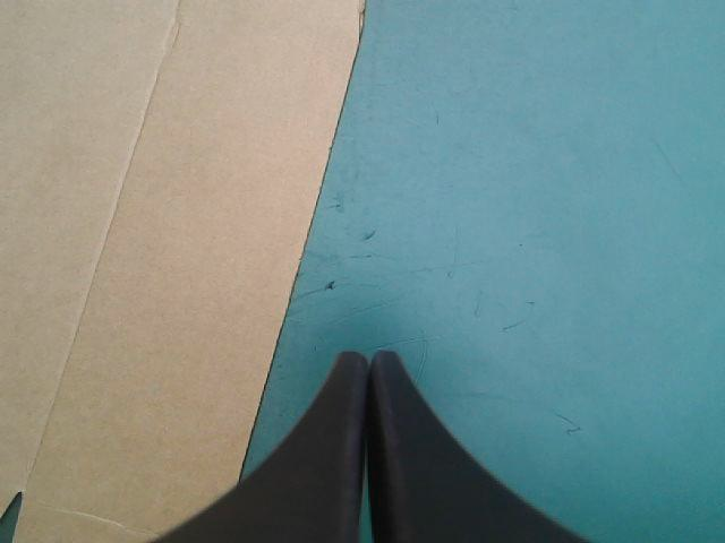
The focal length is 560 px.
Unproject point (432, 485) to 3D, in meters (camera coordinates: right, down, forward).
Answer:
(0.009, 0.031, 0.072)

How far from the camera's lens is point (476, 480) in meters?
0.074

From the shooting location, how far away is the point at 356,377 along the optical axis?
0.343 ft

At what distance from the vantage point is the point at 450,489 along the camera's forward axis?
7.1 cm

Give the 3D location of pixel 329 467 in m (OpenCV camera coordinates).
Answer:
(-0.004, 0.030, 0.076)

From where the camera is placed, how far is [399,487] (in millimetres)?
72

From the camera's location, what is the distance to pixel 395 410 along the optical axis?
93mm

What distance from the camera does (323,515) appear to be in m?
0.064

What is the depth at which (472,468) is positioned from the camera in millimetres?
77

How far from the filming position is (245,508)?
0.065 m

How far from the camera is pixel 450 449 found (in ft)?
0.271
